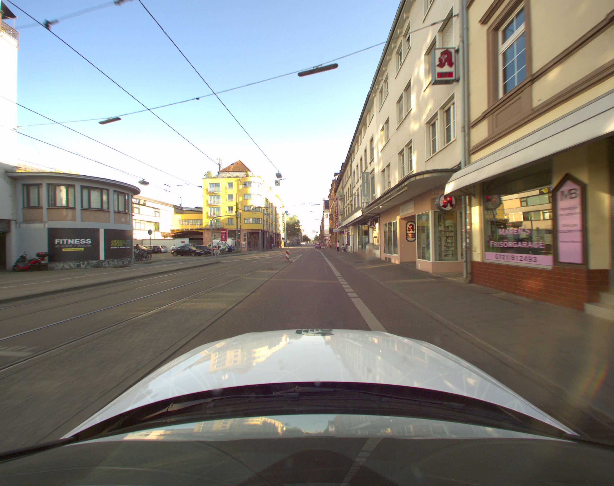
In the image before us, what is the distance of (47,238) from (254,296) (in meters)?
19.2

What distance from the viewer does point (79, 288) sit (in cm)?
886

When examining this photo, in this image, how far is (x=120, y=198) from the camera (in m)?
19.2

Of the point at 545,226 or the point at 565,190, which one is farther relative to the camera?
the point at 545,226

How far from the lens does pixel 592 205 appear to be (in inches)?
169

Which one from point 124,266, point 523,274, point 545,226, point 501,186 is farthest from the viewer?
point 124,266

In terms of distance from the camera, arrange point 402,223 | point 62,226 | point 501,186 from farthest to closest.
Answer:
1. point 62,226
2. point 402,223
3. point 501,186

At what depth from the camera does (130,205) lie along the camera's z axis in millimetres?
20065

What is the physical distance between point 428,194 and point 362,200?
10851 millimetres

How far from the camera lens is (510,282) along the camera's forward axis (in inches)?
232

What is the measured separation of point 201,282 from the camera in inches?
380

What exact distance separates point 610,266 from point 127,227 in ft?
85.4

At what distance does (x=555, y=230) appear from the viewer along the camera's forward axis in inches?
188

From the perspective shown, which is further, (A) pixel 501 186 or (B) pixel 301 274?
(B) pixel 301 274

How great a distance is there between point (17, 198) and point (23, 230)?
2.22m

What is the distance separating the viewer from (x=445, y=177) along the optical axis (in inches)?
317

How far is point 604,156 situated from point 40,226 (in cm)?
2694

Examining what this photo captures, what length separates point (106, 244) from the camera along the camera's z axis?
17.6 metres

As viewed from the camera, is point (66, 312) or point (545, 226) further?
point (66, 312)

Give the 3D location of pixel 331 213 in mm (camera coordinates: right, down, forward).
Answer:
(5782, -7663, 64169)

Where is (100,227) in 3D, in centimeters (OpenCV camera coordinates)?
(-1595, -102, 1739)

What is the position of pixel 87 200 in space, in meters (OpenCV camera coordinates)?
(-16.61, -2.98, 17.04)

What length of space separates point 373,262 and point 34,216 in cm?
2384
